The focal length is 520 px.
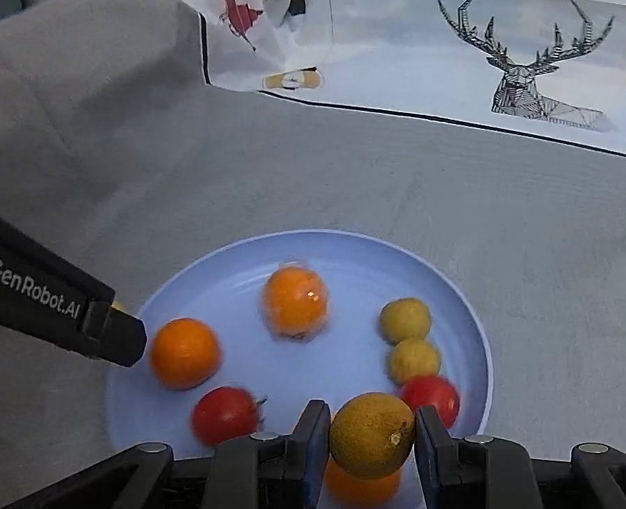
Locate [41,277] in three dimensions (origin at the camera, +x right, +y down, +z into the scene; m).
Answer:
(-0.058, 0.004, 0.101)

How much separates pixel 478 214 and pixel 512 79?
0.225 m

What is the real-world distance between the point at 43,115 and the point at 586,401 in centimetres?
39.4

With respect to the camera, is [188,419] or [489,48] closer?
[188,419]

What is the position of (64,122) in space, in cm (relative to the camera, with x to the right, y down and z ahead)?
(-18.8, -10.0, 35.0)

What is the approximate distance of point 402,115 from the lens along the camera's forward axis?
468 mm

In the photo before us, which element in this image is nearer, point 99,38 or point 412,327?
point 412,327

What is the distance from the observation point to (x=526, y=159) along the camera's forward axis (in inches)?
15.54

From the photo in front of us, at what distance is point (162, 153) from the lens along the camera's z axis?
1.472ft

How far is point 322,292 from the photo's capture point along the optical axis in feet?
0.900

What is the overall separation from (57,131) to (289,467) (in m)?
0.338

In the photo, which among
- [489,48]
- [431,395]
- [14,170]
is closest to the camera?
[431,395]

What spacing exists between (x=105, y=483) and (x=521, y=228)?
31.8 centimetres

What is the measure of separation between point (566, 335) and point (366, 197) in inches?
7.01

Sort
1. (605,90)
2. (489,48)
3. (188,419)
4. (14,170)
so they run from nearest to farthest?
(188,419) < (14,170) < (605,90) < (489,48)

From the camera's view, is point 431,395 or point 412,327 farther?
point 412,327

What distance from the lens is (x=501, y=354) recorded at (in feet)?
0.871

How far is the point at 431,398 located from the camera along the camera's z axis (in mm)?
224

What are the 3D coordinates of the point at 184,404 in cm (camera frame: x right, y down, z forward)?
(-6.9, 7.7, 25.9)

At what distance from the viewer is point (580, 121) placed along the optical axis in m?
0.430

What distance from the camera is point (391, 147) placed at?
427 mm

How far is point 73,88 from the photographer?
0.354 meters

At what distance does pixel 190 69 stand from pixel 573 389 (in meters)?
0.431
